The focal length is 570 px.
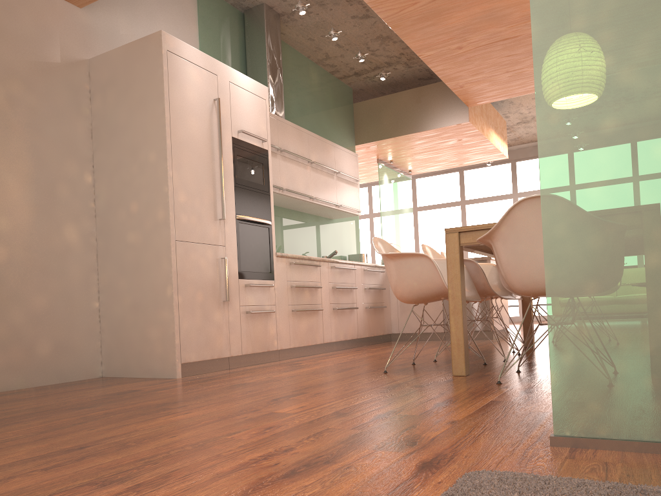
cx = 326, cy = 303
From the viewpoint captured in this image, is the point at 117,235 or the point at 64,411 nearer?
the point at 64,411

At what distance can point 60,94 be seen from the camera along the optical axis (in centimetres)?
387

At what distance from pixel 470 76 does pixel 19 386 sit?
5131 millimetres

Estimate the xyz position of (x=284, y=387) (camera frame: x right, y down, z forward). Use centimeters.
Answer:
(-22, 44, 297)

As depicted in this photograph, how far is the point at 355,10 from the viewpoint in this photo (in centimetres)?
572

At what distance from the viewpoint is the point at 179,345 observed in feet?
12.2

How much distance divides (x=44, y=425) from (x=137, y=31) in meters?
3.50

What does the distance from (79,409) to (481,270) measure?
2.56 metres

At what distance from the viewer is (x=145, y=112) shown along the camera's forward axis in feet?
12.5

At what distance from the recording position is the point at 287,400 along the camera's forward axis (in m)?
2.54

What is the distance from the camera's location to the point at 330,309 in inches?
216

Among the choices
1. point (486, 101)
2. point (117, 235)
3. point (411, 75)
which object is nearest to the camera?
point (117, 235)

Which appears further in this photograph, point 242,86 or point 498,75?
point 498,75

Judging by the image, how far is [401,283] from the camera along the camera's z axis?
3416 millimetres

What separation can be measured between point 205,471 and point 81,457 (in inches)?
18.0

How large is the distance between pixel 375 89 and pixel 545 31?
6.67m

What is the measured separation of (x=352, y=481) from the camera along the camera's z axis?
1.28 m

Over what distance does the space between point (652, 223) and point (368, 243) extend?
11184mm

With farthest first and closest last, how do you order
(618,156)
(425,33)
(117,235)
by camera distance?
(425,33) → (117,235) → (618,156)

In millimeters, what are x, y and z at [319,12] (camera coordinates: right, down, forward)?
(-70, -2925, 5735)

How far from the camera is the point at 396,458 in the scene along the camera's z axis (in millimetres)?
1465

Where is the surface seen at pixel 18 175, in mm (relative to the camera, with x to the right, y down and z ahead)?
(-1934, -800, 3578)

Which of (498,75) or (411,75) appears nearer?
(498,75)
